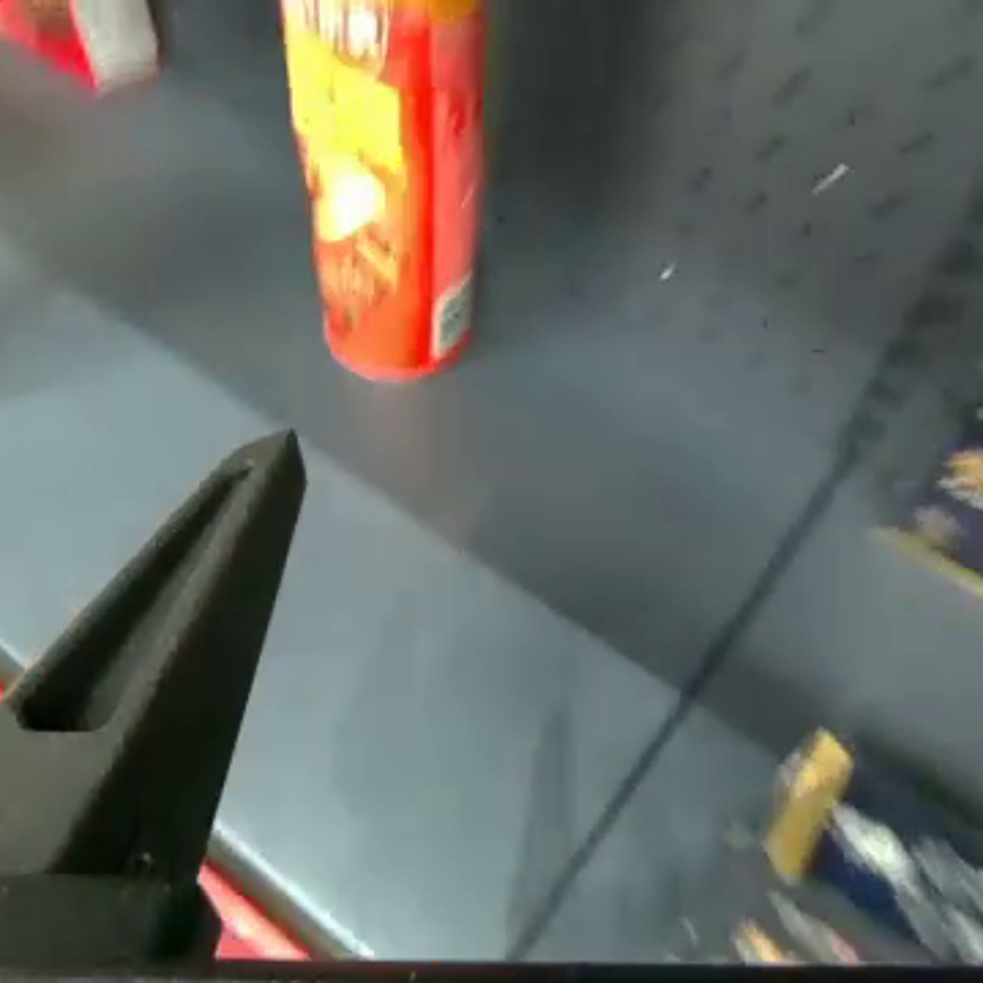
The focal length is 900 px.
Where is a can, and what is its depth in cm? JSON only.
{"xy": [383, 53], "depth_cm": 28.9}
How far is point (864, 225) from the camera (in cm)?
34.2
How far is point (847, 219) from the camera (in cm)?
34.4
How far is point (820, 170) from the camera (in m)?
0.336
